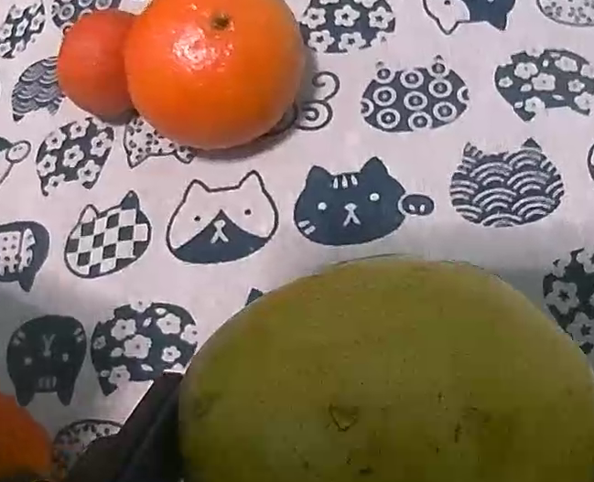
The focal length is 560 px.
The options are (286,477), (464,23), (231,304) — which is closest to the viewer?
(286,477)

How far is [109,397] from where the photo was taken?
0.621 ft

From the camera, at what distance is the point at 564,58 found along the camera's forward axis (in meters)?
0.202

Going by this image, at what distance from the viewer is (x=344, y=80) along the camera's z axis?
0.222 metres

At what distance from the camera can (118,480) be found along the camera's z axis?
8.2 centimetres

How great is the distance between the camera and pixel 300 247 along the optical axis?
0.199 metres

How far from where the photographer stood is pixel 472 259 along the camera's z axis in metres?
0.182

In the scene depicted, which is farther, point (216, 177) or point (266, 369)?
point (216, 177)

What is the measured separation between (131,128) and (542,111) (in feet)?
0.558

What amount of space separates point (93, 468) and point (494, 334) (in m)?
0.070

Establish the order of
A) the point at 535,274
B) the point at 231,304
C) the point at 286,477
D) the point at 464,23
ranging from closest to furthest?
the point at 286,477 < the point at 535,274 < the point at 231,304 < the point at 464,23

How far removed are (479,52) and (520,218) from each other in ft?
0.246

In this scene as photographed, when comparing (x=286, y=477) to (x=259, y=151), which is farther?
(x=259, y=151)

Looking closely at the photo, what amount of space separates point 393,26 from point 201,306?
138mm

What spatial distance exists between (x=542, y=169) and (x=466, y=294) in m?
0.117

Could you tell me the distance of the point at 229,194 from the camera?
0.215 meters

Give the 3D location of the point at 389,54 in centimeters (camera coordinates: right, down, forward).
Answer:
(3.6, -7.7, 22.1)

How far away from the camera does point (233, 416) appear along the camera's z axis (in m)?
0.092

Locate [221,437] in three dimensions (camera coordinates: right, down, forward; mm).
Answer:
(-14, 34, 93)

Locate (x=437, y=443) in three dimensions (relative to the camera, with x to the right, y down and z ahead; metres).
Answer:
(0.020, 0.031, 0.080)

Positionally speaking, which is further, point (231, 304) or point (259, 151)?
point (259, 151)

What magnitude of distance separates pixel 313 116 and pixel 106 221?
0.093 meters

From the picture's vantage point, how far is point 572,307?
0.547ft
